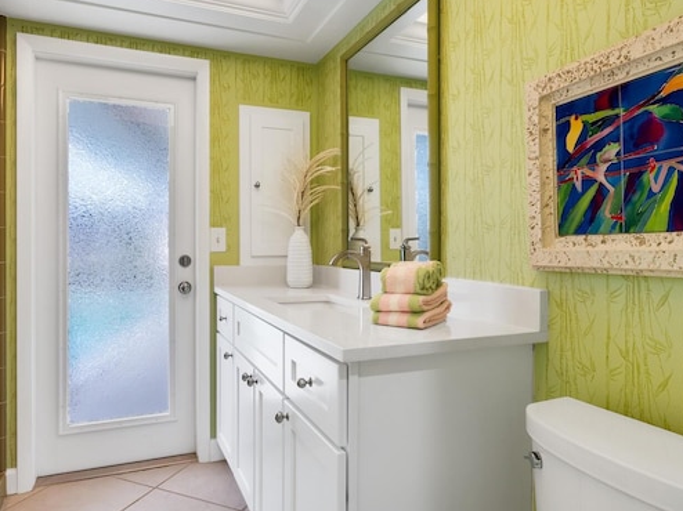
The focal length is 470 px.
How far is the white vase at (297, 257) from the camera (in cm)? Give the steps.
Endpoints: (299, 226), (299, 288)
Actual span ≈ 31.0 cm
Span in pixels = 288 − 226 = 62 px
Distance = focal length × actual span ÷ span in pixels = 470 × 31.0 ÷ 62 = 235.0 cm
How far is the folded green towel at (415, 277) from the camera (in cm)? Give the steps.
Endpoints: (380, 278), (443, 277)
Actual span ≈ 17.4 cm
Span in pixels = √((443 − 380)² + (278 − 277)²) = 63 px
Distance = focal length × actual span ÷ span in pixels = 470 × 17.4 ÷ 63 = 129.8 cm
